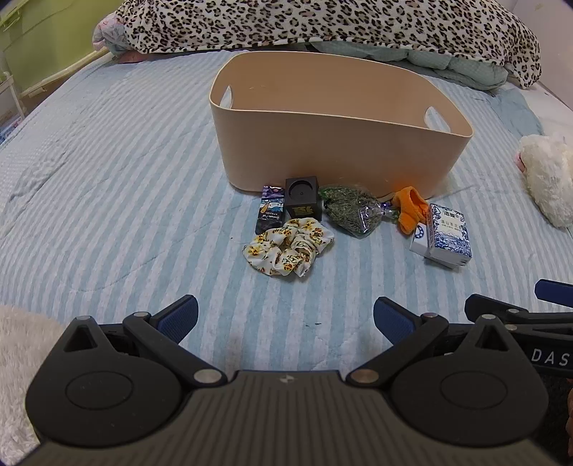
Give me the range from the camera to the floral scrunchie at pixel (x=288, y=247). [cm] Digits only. 25.0
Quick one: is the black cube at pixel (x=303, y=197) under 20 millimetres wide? No.
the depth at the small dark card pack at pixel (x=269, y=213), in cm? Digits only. 26.2
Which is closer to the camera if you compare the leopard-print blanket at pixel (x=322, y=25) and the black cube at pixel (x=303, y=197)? black cube
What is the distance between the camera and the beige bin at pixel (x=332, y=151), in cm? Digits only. 24.4
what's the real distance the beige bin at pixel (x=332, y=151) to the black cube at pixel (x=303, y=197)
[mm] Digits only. 55
